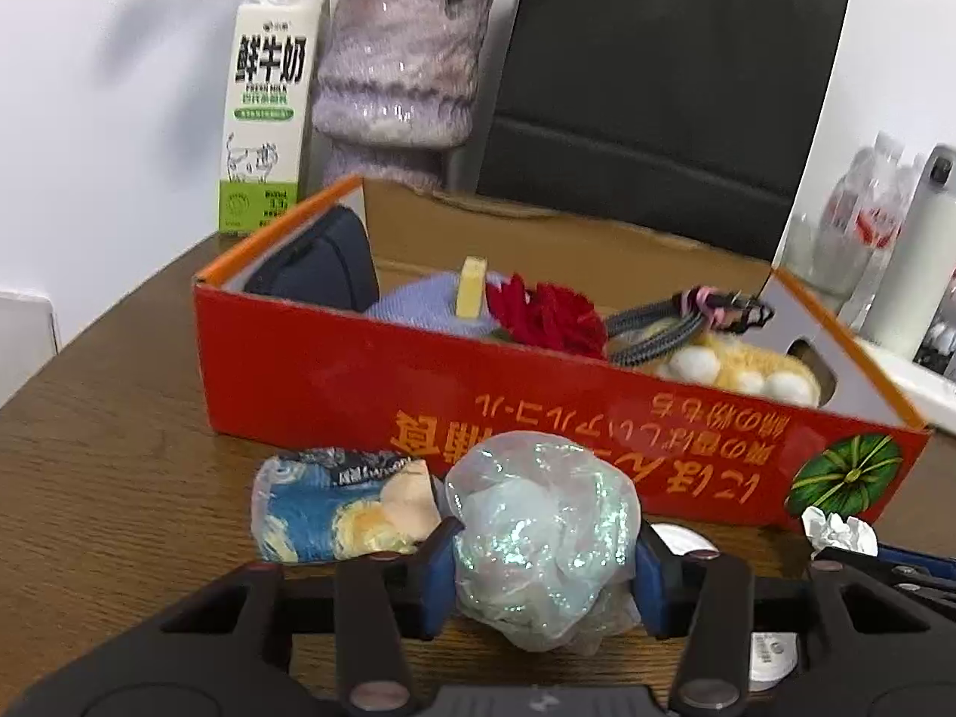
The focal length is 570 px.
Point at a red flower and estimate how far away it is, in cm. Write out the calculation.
Position in the image: (553, 318)
Edges: (487, 300), (604, 332)
Size in the image = √((604 − 487)² + (332 − 300)²) = 121 px
Real size ≈ 4.9 cm
Depth = focal length × real size / size in the image = 570 × 4.9 / 121 = 23.1 cm
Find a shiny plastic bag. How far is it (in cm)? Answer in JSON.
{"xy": [549, 515], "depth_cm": 13.9}
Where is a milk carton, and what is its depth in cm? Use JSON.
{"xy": [281, 21], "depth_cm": 34.0}
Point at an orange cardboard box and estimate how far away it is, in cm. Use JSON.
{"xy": [293, 375], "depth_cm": 20.0}
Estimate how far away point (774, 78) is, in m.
0.371
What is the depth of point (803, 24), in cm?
34.6
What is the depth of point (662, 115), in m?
0.395
